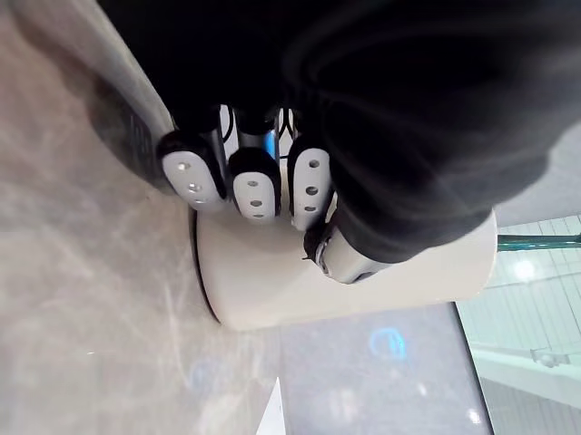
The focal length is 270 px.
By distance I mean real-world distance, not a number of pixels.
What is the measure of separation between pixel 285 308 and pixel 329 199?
0.188 feet

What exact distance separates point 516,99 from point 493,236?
0.327ft

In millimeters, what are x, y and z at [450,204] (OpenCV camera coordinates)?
(34, -5, 61)

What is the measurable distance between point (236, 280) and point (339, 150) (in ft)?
0.251

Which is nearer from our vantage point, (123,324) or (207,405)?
(123,324)

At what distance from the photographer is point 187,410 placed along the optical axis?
0.084 metres

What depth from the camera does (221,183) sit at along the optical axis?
0.104 metres

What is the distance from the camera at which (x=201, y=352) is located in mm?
101

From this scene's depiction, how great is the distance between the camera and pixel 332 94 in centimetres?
5.6

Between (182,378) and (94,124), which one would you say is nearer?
(94,124)

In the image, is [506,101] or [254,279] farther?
[254,279]

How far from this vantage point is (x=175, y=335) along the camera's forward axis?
84 mm

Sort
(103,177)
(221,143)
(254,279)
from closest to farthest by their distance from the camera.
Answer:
(103,177) → (221,143) → (254,279)

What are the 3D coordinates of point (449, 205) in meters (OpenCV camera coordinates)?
(0.034, -0.005, 0.061)

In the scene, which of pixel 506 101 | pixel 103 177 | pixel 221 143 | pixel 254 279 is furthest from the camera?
pixel 254 279

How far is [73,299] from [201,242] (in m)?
0.071

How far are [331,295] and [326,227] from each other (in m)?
0.038

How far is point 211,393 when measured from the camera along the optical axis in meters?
0.104

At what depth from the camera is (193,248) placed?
4.63 inches

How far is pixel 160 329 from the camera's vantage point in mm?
76

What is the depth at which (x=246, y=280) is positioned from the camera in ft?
0.390

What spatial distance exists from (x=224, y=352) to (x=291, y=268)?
2.05 inches

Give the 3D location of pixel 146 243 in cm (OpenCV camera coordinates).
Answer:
(-4.3, 0.4, 7.7)
